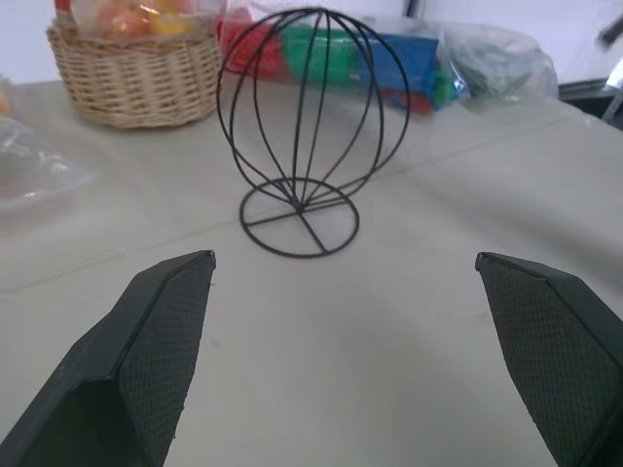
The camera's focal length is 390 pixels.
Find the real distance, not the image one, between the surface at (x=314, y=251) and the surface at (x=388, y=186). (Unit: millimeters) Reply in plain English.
The 3D distance between the surface at (x=314, y=251) and the surface at (x=388, y=186) comes to 140 millimeters.
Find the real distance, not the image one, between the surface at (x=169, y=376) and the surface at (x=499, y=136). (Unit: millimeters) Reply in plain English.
The 3D distance between the surface at (x=169, y=376) and the surface at (x=499, y=136) comes to 622 millimeters.
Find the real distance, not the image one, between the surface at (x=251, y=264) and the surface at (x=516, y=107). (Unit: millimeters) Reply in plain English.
The 3D distance between the surface at (x=251, y=264) and the surface at (x=516, y=107) comes to 572 millimeters.
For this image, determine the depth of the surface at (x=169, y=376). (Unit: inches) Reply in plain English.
The surface at (x=169, y=376) lies at roughly 2.8 inches from the camera.
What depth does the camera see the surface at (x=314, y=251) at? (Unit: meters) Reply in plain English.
Along the camera's viewing axis, the surface at (x=314, y=251) is 0.364 meters out.
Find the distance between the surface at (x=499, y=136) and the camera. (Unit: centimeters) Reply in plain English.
The range from the camera to the surface at (x=499, y=136) is 58.0 centimeters.
